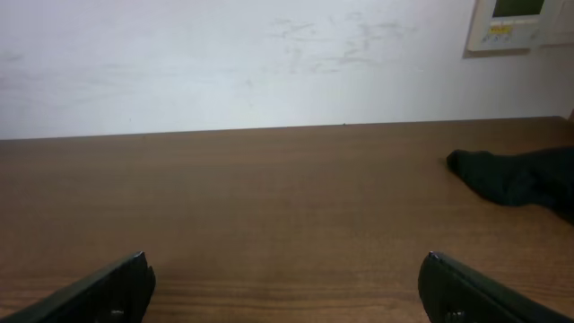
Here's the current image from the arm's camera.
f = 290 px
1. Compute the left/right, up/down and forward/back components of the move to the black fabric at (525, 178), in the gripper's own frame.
308 millimetres right; 104 millimetres down; 257 millimetres forward.
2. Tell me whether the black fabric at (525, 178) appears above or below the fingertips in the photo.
Above.
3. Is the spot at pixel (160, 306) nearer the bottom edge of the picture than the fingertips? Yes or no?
Yes.
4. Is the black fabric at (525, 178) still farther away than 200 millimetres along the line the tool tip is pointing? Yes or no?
Yes.
